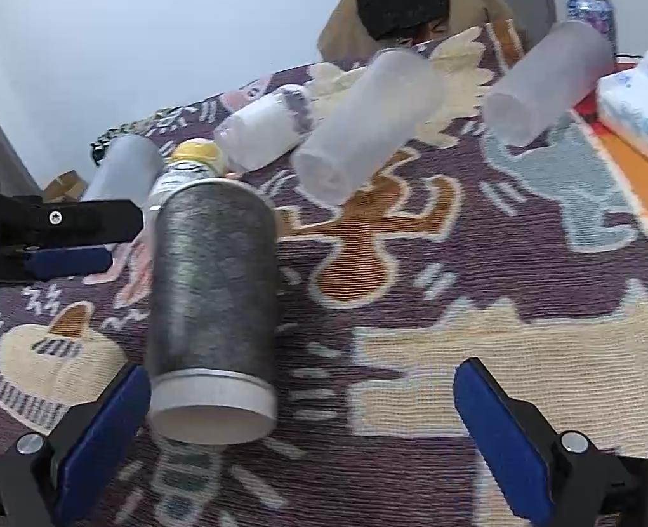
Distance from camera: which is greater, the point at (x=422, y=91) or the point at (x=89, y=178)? Between the point at (x=422, y=91) and the point at (x=89, y=178), the greater distance from the camera belongs to the point at (x=89, y=178).
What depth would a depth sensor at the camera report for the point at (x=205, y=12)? The point at (x=205, y=12) has a depth from the camera of 1517 mm.
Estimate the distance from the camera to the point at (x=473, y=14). From the viewpoint of this photo, the point at (x=473, y=14) is 672 mm away.
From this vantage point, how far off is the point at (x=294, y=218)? The estimated depth of the point at (x=294, y=218) from the camera is 321 mm.
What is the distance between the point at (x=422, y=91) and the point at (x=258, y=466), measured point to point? The point at (x=258, y=466) lies at a distance from the point at (x=422, y=91) of about 322 mm.
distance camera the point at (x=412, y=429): The distance between the lens and the point at (x=412, y=429) is 169 mm.
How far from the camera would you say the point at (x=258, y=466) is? By my estimate, the point at (x=258, y=466) is 176 mm from the camera.
